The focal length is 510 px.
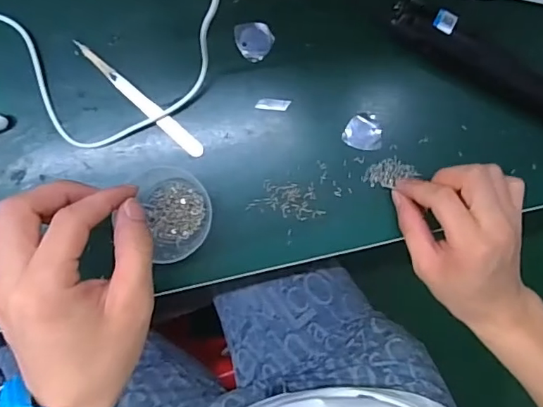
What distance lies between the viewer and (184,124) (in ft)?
1.314

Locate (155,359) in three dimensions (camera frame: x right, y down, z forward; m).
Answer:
(-0.126, 0.173, 0.601)

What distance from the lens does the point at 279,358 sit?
549 millimetres

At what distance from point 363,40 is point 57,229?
261 millimetres

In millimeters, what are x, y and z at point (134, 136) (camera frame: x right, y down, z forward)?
(-102, -52, 399)

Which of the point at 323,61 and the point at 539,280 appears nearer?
the point at 323,61

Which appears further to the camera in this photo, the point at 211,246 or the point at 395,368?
the point at 395,368

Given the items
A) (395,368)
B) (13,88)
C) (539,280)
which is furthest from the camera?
(539,280)

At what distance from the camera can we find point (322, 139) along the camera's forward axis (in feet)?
1.327

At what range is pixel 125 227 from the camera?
317mm

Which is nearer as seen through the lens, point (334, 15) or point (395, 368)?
point (334, 15)

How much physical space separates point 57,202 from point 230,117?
0.147 metres

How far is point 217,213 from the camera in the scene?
0.404m

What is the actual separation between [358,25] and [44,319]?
0.298 m

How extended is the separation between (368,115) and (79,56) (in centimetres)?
23.1

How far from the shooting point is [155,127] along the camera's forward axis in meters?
0.397

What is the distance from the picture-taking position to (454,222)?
0.353 meters

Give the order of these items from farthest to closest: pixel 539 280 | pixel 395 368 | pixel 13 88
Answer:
pixel 539 280
pixel 395 368
pixel 13 88

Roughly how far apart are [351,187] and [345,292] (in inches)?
7.63

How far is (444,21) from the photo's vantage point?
367 millimetres

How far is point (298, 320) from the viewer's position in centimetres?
54.2

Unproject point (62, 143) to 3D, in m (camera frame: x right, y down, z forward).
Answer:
(-0.155, -0.046, 0.400)

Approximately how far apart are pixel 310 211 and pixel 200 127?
109 mm
